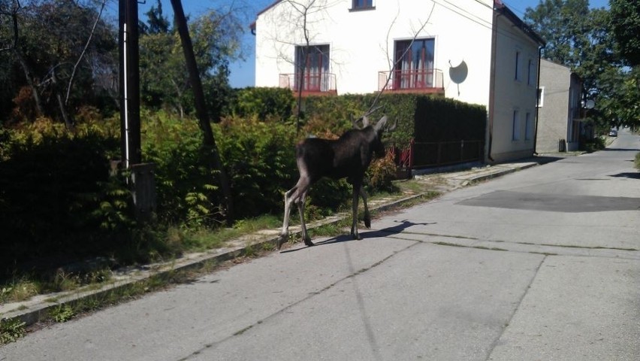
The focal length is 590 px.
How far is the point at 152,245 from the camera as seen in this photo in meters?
7.78

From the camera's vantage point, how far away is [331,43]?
27594 mm

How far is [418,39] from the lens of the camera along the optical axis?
26250 mm

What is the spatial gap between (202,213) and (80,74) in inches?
419

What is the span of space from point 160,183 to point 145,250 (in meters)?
1.61

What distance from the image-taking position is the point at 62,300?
229 inches

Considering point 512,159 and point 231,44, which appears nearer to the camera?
point 231,44

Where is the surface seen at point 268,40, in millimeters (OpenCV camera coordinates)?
(-2484, -6764, 28375)

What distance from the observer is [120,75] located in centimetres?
833

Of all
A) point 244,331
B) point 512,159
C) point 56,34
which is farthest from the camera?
point 512,159

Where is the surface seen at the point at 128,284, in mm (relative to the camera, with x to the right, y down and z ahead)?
(-2104, 1145, 6469)

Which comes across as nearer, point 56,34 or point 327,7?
point 56,34

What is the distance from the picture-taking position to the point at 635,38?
20.8 m

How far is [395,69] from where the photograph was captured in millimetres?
26469

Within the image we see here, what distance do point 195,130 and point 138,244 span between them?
2652mm

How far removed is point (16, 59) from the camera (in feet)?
50.3

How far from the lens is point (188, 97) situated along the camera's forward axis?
20.8 m

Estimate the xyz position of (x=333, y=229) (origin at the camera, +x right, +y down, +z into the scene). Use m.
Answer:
(0.23, 0.86, 10.27)

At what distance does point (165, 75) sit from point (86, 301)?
59.9 feet

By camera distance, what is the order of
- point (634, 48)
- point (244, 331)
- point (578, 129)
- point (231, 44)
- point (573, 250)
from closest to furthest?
point (244, 331) → point (573, 250) → point (634, 48) → point (231, 44) → point (578, 129)

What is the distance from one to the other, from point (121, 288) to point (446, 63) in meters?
21.7

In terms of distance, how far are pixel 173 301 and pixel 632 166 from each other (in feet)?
88.4

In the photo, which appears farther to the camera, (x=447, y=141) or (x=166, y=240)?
(x=447, y=141)
